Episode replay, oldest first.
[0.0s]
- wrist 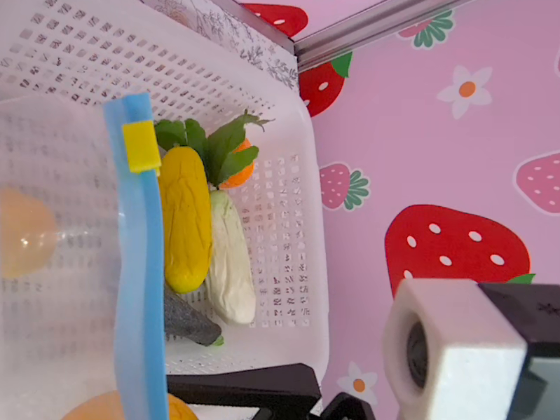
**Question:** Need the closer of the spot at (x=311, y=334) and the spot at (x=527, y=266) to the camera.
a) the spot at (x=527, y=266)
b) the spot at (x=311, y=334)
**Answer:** b) the spot at (x=311, y=334)

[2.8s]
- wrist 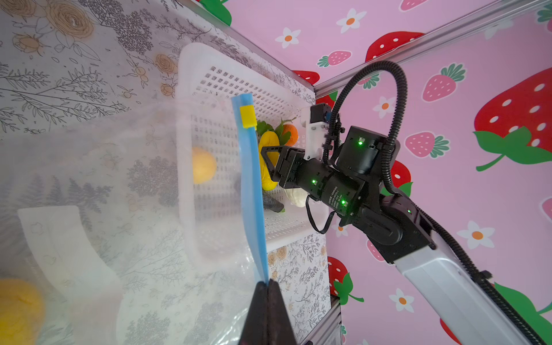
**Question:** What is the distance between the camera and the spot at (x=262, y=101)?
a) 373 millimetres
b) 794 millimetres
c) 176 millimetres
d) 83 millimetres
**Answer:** a) 373 millimetres

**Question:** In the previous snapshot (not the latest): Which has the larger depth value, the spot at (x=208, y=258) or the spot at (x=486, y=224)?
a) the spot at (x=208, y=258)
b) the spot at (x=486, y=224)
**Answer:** b) the spot at (x=486, y=224)

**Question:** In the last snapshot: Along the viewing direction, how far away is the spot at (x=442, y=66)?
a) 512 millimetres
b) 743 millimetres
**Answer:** a) 512 millimetres

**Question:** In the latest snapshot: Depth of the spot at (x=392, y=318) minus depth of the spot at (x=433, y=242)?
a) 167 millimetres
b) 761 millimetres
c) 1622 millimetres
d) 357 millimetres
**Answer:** d) 357 millimetres

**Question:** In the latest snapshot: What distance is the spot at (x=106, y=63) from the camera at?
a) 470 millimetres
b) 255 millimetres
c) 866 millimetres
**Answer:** b) 255 millimetres

